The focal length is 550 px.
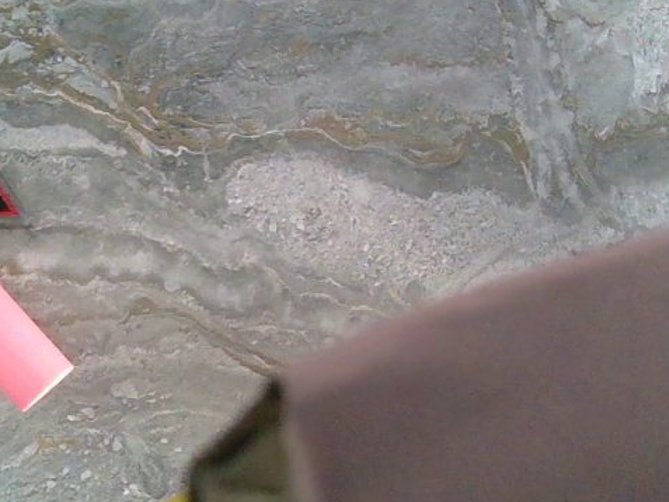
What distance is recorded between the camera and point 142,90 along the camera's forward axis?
234 mm

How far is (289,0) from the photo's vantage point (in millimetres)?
266

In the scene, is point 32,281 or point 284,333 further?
point 284,333

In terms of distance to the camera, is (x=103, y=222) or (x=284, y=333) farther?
(x=284, y=333)

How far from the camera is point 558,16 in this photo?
0.327m

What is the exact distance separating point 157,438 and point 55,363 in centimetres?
5.7

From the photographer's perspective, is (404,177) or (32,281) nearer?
(32,281)

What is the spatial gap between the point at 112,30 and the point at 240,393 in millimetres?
165

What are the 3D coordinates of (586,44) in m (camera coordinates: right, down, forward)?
(0.147, -0.120, 0.332)

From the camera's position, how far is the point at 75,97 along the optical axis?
224 millimetres

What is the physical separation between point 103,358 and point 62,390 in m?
0.019

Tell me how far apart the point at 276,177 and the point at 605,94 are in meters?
0.209

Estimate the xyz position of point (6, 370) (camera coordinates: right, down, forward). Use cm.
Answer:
(-10.7, 3.9, 17.2)

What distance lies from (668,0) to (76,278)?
0.386 m

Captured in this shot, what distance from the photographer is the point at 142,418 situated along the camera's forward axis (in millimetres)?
215

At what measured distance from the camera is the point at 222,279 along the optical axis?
235mm

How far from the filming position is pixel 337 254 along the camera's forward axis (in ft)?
0.841

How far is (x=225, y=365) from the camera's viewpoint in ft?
0.756

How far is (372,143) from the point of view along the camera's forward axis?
0.890 ft

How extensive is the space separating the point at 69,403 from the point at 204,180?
0.106m

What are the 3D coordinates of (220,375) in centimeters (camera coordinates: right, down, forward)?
(-4.8, 5.3, 22.9)

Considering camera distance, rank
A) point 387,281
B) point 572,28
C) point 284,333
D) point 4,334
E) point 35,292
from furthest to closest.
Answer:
point 572,28 > point 387,281 > point 284,333 > point 35,292 > point 4,334

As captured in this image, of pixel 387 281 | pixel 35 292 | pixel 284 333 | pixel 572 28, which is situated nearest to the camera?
pixel 35 292
